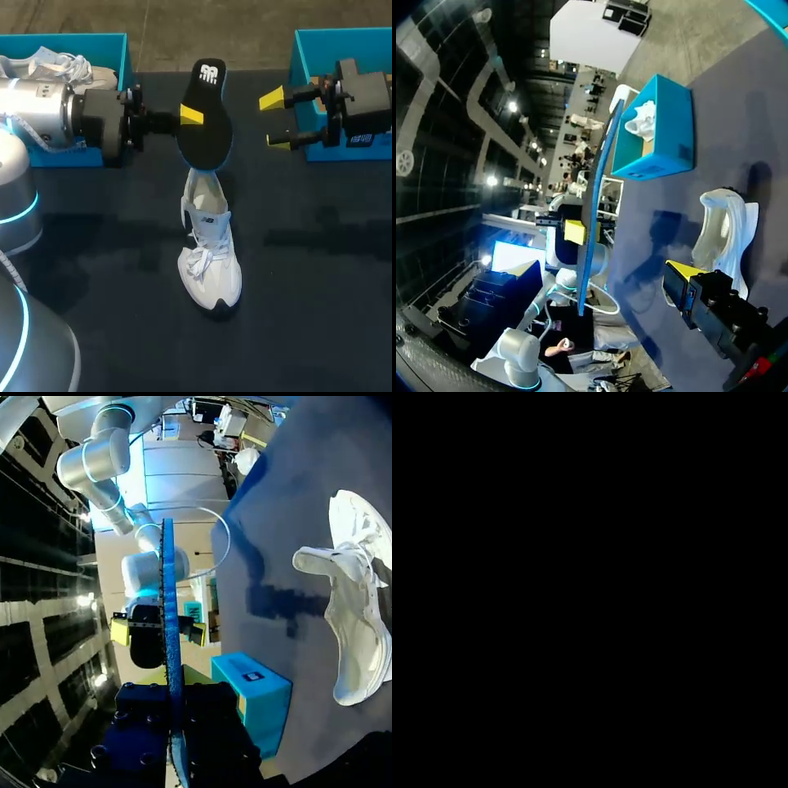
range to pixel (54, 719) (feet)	9.6
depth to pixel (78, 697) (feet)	14.3
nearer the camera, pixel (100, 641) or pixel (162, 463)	pixel (162, 463)
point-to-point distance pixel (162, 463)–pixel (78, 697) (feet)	22.4
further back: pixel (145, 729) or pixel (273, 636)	pixel (273, 636)
